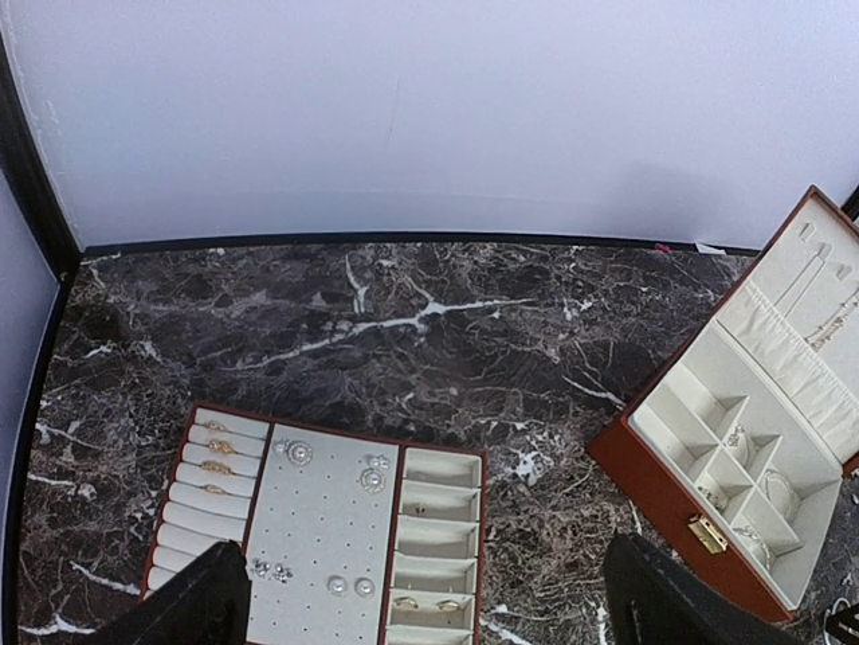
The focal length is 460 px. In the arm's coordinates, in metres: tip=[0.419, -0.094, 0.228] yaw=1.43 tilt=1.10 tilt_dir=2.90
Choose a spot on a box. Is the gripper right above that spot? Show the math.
Box: pixel (356, 530)
Where the gripper would land: (368, 611)
Error right in the picture ≈ -0.008 m
Error up in the picture ≈ 0.052 m
Picture right, in the arm's axes = (cos(yaw), sin(yaw)) = (cos(1.43), sin(1.43)) = (0.140, 0.990)
Picture up, in the arm's axes = (-sin(yaw), cos(yaw)) = (-0.990, 0.140)
Move = error right · picture right + error up · picture up = -0.008 · (0.140, 0.990) + 0.052 · (-0.990, 0.140) = (-0.053, -0.001) m
Target = tip + move = (0.419, -0.094) + (-0.053, -0.001) = (0.366, -0.095) m
Length of the move = √((-0.053)² + (-0.001)²) = 0.053 m
Lined up (within 0.02 m)? 0.053 ≥ 0.02, so no
